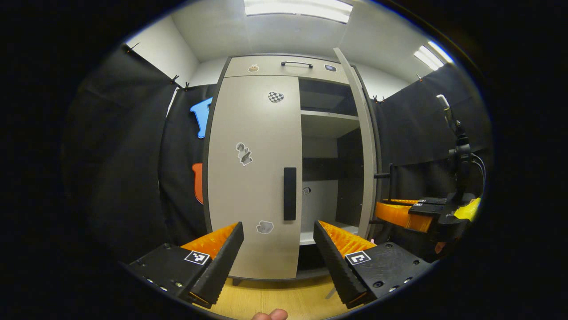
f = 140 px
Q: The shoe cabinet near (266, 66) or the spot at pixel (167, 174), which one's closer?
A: From the camera's viewpoint, the closer of the spot at pixel (167, 174) and the shoe cabinet near (266, 66) is the shoe cabinet near (266, 66).
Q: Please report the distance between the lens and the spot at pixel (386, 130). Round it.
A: The spot at pixel (386, 130) is at a depth of 0.96 metres.
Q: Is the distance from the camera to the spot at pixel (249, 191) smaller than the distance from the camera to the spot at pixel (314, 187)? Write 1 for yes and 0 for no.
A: 1
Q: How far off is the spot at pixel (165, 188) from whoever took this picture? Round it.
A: The distance between the camera and the spot at pixel (165, 188) comes out to 0.63 metres.
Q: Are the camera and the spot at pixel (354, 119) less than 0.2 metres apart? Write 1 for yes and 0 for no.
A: 0
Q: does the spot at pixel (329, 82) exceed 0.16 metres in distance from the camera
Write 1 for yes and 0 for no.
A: 1
